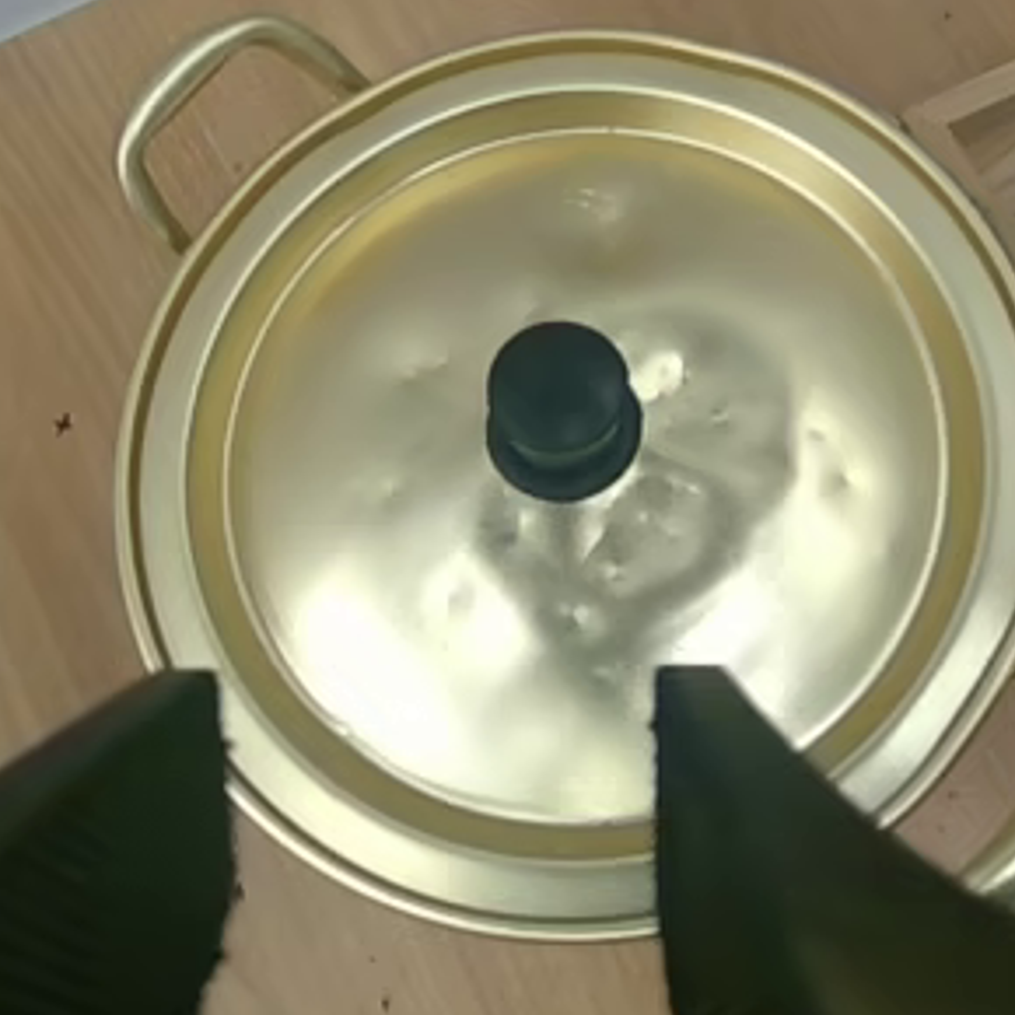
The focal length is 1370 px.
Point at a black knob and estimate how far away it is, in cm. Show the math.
Position in the image: (565, 428)
Edges: (488, 413), (638, 413)
Span in pixels = 638 - 488 = 150 px
Physical span ≈ 2.5 cm
Depth = focal length × physical span / span in pixels = 1370 × 2.5 / 150 = 22.8 cm
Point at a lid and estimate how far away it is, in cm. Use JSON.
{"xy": [603, 358], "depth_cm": 22.1}
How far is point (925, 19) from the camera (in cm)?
35.1
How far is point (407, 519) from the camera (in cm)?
24.2
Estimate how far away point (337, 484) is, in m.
0.248
